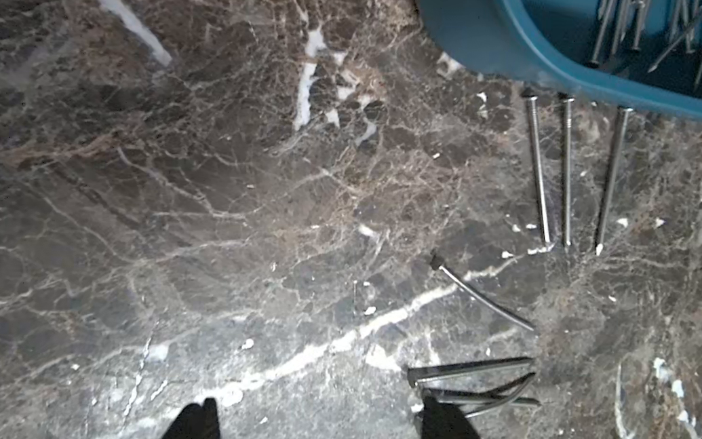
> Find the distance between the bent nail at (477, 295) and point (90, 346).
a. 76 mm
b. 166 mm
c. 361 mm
b
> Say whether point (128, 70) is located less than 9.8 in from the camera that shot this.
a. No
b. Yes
b
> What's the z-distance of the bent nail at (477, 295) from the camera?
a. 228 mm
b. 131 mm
a
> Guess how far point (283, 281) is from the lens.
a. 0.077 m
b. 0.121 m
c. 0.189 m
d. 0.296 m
c
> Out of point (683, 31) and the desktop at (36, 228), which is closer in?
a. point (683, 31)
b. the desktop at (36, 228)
b
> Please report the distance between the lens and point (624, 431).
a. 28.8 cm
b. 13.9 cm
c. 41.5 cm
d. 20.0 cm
a
